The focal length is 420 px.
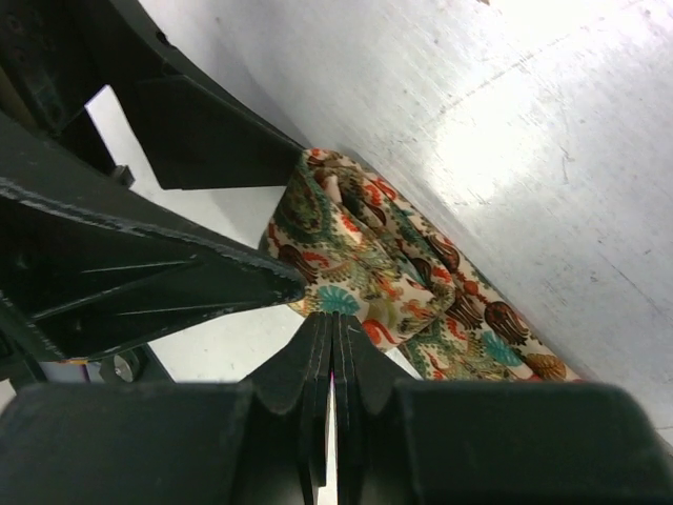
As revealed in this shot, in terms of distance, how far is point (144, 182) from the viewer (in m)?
0.28

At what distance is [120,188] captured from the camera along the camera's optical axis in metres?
0.11

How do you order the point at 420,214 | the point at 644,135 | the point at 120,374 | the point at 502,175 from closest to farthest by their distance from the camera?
1. the point at 644,135
2. the point at 502,175
3. the point at 420,214
4. the point at 120,374

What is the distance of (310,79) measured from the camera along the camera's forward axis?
0.585 ft

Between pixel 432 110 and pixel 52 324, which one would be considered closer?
pixel 52 324

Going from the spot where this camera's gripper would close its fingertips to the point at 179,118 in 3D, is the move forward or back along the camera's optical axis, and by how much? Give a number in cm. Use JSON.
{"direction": "forward", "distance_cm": 2.0}

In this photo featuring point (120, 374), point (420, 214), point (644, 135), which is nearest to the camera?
point (644, 135)

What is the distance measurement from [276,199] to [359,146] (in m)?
0.06

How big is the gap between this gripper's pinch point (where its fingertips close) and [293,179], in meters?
0.05

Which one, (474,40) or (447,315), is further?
(447,315)

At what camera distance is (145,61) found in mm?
155

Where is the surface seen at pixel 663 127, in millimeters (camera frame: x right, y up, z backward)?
(92, 35, -115)

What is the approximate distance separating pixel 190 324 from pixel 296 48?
0.402ft

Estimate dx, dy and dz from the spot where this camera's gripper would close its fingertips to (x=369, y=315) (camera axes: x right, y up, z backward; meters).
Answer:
(0.016, -0.006, -0.009)

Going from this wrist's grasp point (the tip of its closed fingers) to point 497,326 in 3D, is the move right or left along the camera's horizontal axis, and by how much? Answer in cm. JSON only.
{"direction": "right", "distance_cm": 6.4}

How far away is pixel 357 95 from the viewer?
0.550ft

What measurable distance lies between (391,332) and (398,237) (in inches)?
1.48

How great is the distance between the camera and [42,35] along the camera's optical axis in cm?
13.3

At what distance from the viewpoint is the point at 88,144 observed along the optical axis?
17.7cm

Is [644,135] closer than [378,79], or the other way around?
[644,135]

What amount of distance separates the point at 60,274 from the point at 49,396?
0.11 m

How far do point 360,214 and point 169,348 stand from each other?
0.24m

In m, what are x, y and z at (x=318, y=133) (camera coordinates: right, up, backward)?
(-0.007, 0.053, -0.185)

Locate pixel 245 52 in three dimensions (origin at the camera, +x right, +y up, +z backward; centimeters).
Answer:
(-4.2, 9.4, -19.5)

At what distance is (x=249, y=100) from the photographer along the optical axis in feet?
0.66

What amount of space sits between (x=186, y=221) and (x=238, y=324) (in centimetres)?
16.0

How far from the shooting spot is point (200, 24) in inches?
8.11
